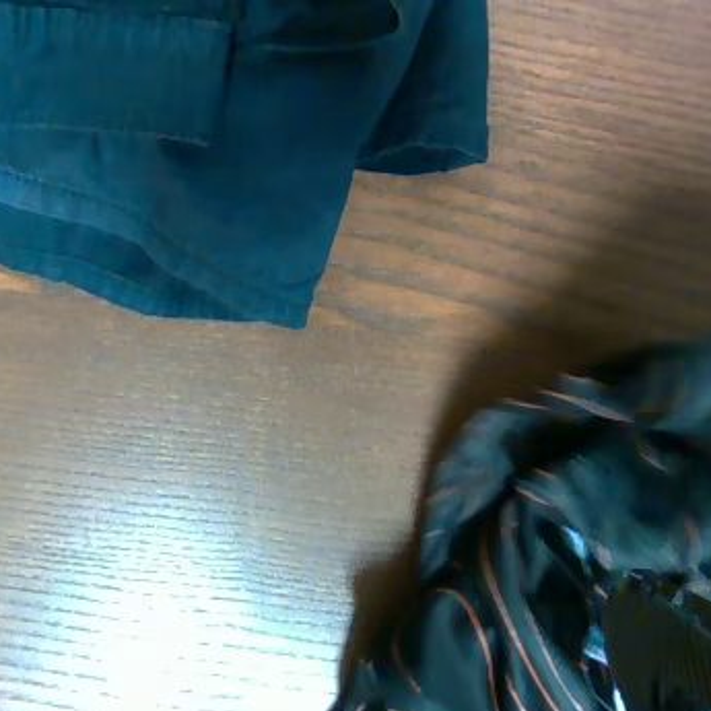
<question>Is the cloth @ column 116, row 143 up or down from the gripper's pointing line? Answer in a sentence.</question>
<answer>In the end effector's frame, the vertical direction toward the cloth @ column 116, row 143 is up.</answer>
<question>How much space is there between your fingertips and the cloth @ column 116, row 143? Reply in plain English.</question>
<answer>Straight-line range from the fingertips to the cloth @ column 116, row 143: 201 mm.</answer>
